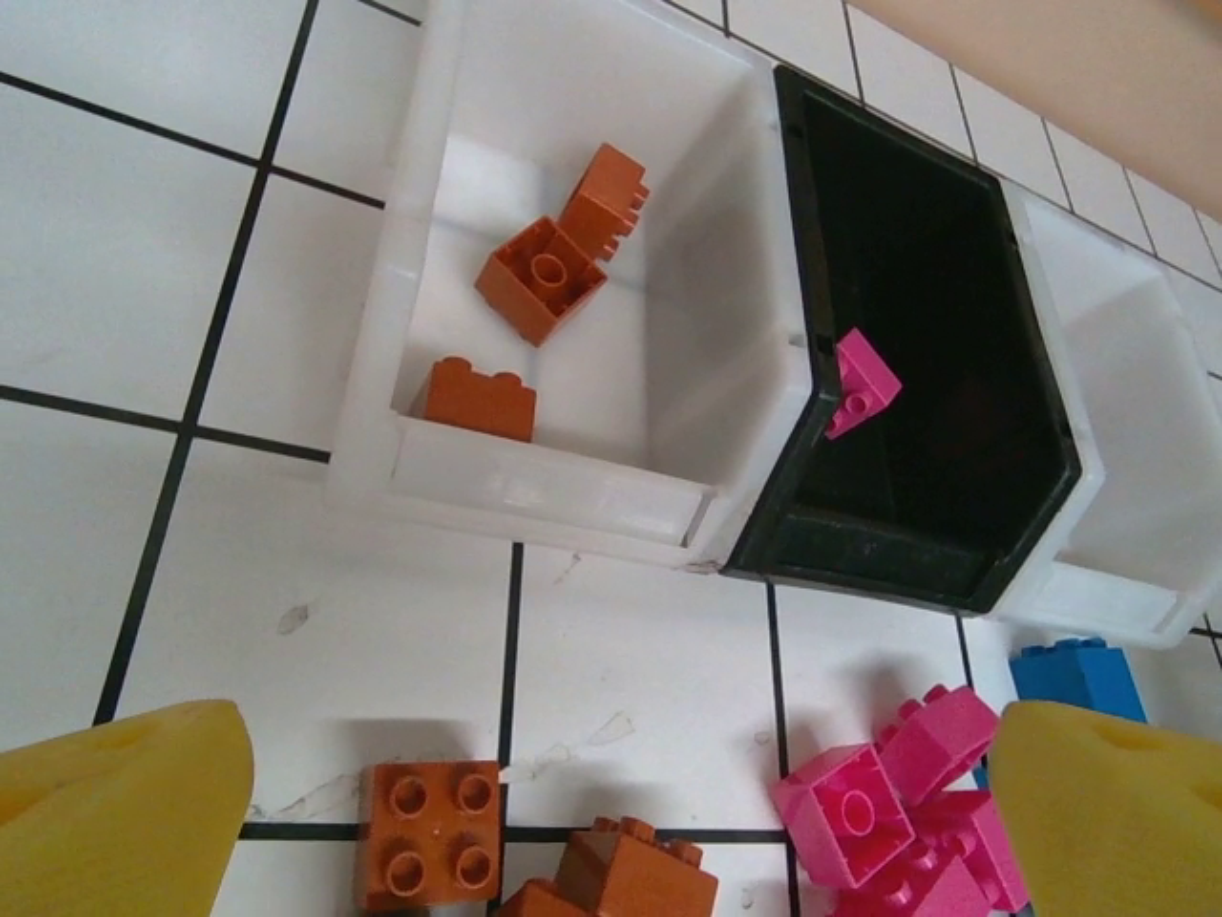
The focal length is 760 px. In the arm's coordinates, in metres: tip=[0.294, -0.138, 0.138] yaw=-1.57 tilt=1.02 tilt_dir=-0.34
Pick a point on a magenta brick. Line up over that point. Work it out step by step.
Magenta brick: at (837, 803)
Going straight down, the gripper lands at: (398, 787)
Gap right in the picture ≈ 0.135 m
Gap up in the picture ≈ -0.001 m
Picture right, in the arm's axes = (cos(yaw), sin(yaw)) = (cos(-1.57), sin(-1.57)) = (0.001, -1.000)
Picture up, in the arm's axes = (-sin(yaw), cos(yaw)) = (1.000, 0.001)
Move = gap right × picture right + gap up × picture up = 0.135 × (0.001, -1.000) + (-0.001) × (1.000, 0.001) = (-0.001, -0.135) m
Target = tip + move = (0.294, -0.138) + (-0.001, -0.135) = (0.293, -0.273) m
Distance to move = √((-0.001)² + (-0.135)²) = 0.135 m
Lined up already (within 0.02 m)? 0.135 ≥ 0.02, so no
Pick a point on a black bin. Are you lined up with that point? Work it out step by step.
Black bin: at (923, 507)
Going straight down, the gripper lands at: (398, 787)
Gap right in the picture ≈ 0.201 m
Gap up in the picture ≈ 0.113 m
Picture right, in the arm's axes = (cos(yaw), sin(yaw)) = (cos(-1.57), sin(-1.57)) = (0.001, -1.000)
Picture up, in the arm's axes = (-sin(yaw), cos(yaw)) = (1.000, 0.001)
Move = gap right × picture right + gap up × picture up = 0.201 × (0.001, -1.000) + 0.113 × (1.000, 0.001) = (0.113, -0.201) m
Target = tip + move = (0.294, -0.138) + (0.113, -0.201) = (0.407, -0.339) m
Distance to move = √(0.113² + (-0.201)²) = 0.231 m
Lined up (within 0.02 m)? 0.231 ≥ 0.02, so no
